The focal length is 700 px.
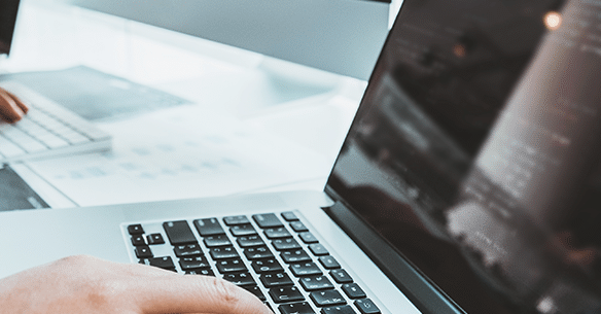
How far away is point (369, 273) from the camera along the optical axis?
42 cm

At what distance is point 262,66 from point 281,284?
2.13 ft

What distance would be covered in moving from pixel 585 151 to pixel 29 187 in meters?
0.42

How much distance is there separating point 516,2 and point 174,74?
2.35 ft

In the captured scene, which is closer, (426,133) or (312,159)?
(426,133)

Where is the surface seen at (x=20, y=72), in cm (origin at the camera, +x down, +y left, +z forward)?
(-12, 39, 95)

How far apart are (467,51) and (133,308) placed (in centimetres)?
25

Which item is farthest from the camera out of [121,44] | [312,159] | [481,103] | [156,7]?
[121,44]

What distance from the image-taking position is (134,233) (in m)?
0.46

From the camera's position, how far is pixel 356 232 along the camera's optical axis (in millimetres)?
467

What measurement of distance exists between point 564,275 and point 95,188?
37 centimetres

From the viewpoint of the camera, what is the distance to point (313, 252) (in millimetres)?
437

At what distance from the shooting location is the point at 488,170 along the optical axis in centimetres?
40

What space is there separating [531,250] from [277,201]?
21 centimetres

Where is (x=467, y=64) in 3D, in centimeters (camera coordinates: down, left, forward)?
(-6, -10, 44)

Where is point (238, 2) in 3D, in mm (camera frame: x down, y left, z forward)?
(-183, 74, 819)

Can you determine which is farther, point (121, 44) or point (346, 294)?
point (121, 44)

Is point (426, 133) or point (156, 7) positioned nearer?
point (426, 133)

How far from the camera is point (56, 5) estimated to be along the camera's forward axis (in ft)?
5.19

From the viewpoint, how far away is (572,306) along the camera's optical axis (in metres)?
0.32

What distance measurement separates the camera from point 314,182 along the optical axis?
0.61m

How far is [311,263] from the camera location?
425 mm

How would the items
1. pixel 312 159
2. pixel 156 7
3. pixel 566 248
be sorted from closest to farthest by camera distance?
pixel 566 248 → pixel 312 159 → pixel 156 7
